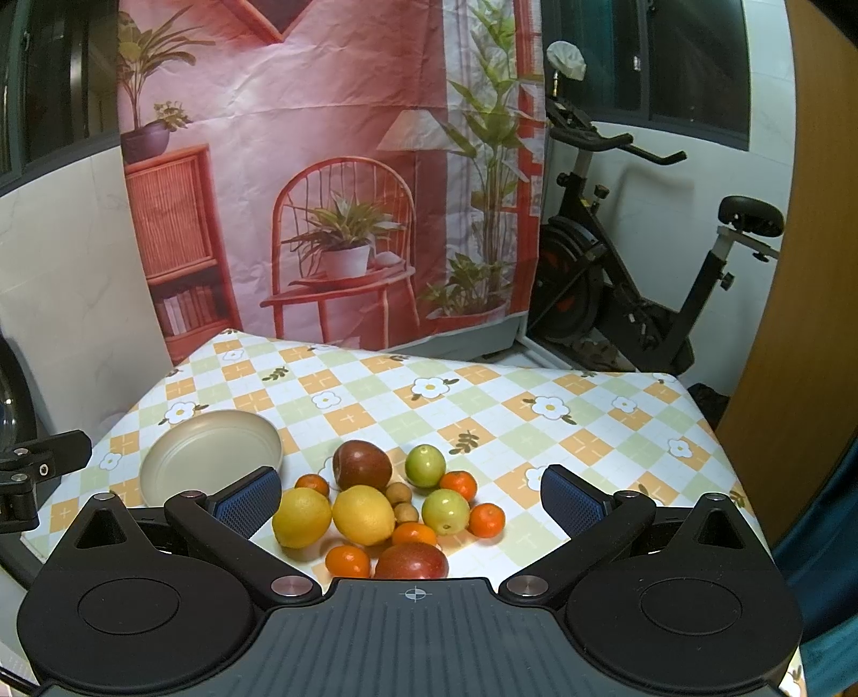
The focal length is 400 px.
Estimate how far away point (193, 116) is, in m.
0.67
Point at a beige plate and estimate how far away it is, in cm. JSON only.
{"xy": [213, 449], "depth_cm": 48.3}
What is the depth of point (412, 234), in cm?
112.1
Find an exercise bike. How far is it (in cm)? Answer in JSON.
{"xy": [585, 289], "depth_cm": 133.5}
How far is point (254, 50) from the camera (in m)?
0.65
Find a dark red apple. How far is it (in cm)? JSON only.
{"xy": [409, 560], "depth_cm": 29.9}
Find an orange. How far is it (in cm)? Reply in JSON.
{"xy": [460, 480], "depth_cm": 41.0}
